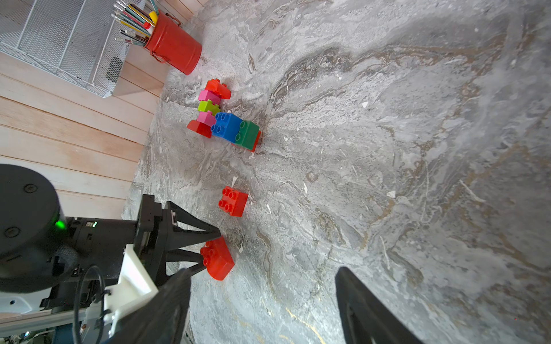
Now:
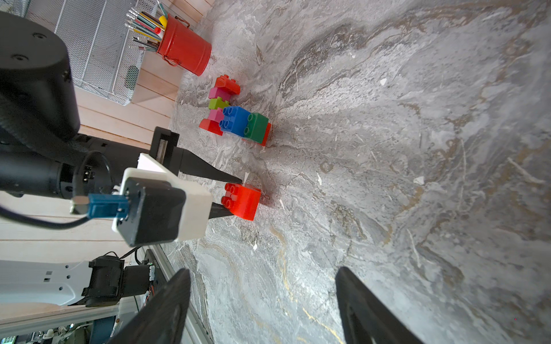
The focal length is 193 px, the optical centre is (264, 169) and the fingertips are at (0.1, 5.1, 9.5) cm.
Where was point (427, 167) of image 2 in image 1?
[398, 183]
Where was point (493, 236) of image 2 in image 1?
[446, 244]
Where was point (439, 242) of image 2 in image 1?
[405, 248]
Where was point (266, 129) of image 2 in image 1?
[256, 136]
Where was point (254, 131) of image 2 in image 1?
[245, 138]
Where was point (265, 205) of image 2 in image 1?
[253, 209]
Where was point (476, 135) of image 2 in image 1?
[437, 159]
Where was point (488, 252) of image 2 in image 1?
[442, 257]
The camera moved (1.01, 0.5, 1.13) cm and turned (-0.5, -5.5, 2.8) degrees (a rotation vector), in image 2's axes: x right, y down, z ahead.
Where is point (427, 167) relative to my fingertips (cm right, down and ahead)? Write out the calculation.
Same point in image 1: (398, 183)
Lens distortion: small
Without the rotation = (398, 183) rotated by (0.5, 5.5, -2.8) degrees = (428, 175)
Parallax in y = 175 - 167 = 8 px, too small to triangulate
Depth by eye: about 13.7 cm
Right of the camera = (x - centre x) * depth / focal length = (427 - 264) * 13.7 / 193 = 11.6 cm
Down from the camera = (y - centre y) * depth / focal length = (167 - 169) * 13.7 / 193 = -0.1 cm
From the fingertips = (right, down, depth) - fingertips = (11.6, -0.1, 13.7) - (0.1, 5.1, 9.5) = (11.5, -5.2, 4.2) cm
Would the fingertips close on that exact spot? no
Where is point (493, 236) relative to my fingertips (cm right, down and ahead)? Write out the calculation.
Same point in image 1: (446, 244)
Lens distortion: small
Without the rotation = (446, 244) rotated by (0.5, 5.5, -2.8) degrees = (488, 240)
Parallax in x = 488 - 493 = -5 px, too small to triangulate
Depth by eye: about 11.0 cm
Right of the camera: about 13.1 cm
Down from the camera: about 3.6 cm
From the fingertips = (right, down, depth) - fingertips = (13.1, 3.6, 11.0) - (0.1, 5.1, 9.5) = (13.0, -1.5, 1.5) cm
Would the fingertips close on that exact spot? no
